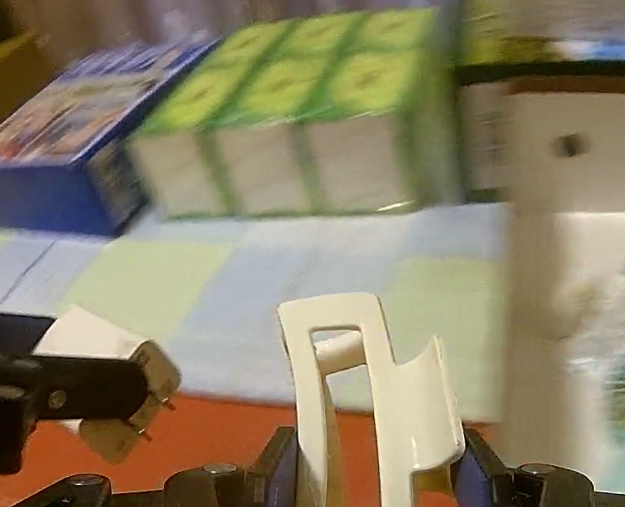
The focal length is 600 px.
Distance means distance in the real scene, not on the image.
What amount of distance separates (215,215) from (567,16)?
0.343 metres

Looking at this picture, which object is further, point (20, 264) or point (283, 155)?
point (20, 264)

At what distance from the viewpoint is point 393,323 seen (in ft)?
1.328

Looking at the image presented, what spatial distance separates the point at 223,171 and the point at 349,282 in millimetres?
155

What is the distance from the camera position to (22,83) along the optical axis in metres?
1.212

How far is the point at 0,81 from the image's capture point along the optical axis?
1.145 metres

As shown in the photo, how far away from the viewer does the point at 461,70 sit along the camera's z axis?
41.8 centimetres

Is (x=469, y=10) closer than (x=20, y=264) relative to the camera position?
Yes

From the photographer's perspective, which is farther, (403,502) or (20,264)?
(20,264)

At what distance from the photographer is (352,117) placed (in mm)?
453

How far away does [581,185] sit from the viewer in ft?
1.413

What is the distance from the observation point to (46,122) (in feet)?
2.021

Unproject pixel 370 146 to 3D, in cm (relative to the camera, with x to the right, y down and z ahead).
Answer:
(4.4, -8.2, 46.4)

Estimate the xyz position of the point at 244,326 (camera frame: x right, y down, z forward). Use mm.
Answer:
(-49, 52, 434)

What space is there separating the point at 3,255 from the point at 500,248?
1.642 feet

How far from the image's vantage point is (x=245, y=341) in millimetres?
423

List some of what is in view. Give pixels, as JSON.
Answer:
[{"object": "hair clip", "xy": [366, 441]}]

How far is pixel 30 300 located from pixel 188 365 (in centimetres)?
20.8
